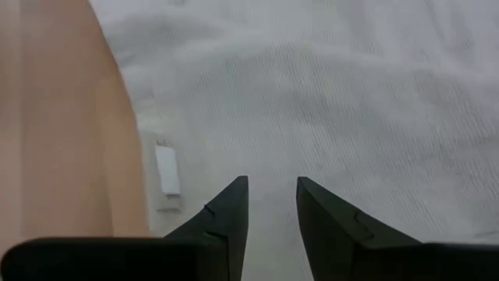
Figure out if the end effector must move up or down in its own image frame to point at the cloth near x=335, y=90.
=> Up.
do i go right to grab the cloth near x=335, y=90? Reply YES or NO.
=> YES.
